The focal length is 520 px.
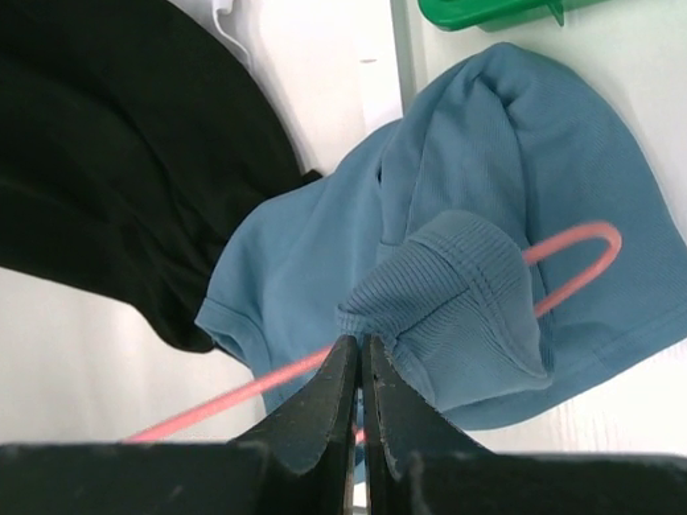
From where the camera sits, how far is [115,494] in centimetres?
3.3

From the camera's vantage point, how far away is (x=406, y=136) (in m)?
0.295

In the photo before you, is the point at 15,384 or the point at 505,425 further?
the point at 15,384

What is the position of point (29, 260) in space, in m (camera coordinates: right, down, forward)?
(-0.269, 0.003, 0.457)

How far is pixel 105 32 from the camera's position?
39.5cm

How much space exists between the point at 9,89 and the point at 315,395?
0.402 metres

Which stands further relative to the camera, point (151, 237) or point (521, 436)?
point (151, 237)

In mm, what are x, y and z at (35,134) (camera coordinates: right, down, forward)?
(-241, -96, 418)

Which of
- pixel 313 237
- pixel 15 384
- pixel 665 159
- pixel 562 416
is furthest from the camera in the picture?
pixel 15 384

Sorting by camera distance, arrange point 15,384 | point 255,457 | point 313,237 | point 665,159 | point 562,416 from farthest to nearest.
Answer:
point 15,384
point 313,237
point 562,416
point 665,159
point 255,457

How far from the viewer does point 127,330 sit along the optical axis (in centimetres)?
53.0

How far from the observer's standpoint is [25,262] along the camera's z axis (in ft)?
1.491

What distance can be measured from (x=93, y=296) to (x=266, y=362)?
280 mm

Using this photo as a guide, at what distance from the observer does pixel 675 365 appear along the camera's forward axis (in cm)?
26.2

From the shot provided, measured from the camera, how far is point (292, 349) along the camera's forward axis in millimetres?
365

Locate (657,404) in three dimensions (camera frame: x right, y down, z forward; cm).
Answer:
(17.0, 8.0, 26.7)

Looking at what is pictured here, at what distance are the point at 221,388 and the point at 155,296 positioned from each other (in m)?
0.101

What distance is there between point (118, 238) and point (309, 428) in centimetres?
43.6

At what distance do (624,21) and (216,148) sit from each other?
0.283m

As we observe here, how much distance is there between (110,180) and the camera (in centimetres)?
43.1

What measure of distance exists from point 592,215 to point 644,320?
2.38 inches

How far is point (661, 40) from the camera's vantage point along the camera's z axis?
260 millimetres

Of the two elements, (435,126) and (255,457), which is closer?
(255,457)
